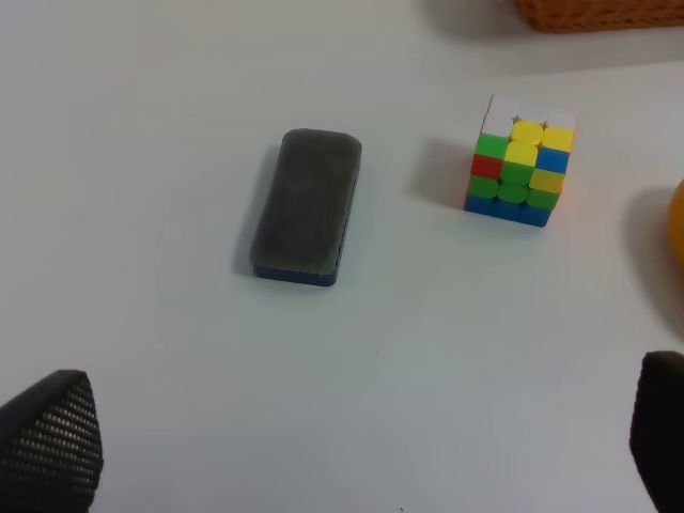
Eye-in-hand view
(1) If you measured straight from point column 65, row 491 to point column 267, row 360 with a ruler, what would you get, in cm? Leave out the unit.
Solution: 18.0
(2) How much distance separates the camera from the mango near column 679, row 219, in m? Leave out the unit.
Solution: 0.299
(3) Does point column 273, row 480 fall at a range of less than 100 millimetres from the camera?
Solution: no
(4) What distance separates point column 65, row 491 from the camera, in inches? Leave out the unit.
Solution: 4.2
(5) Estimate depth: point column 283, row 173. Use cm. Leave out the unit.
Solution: 32.5
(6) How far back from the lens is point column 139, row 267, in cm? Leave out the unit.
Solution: 31.0
